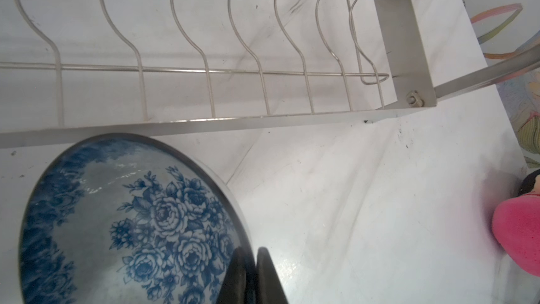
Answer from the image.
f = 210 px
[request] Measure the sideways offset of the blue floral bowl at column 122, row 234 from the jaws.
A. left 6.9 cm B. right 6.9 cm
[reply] A.
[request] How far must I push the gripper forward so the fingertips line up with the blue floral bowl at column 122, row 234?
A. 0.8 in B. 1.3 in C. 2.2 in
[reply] A.
